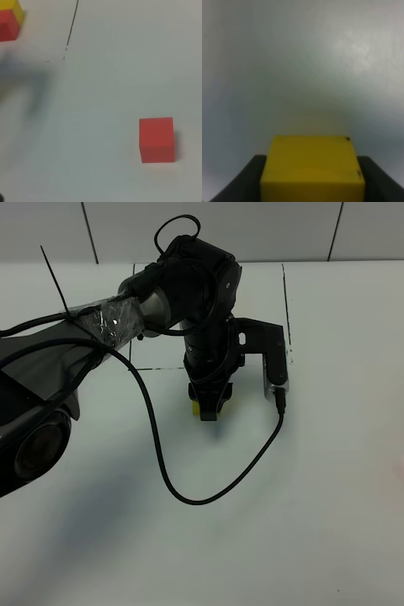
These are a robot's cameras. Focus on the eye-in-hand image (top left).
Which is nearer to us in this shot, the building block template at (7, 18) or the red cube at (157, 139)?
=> It looks like the red cube is nearer.
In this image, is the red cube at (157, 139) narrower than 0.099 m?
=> yes
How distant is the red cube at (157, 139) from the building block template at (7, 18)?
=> Around 0.356 m, point to point.
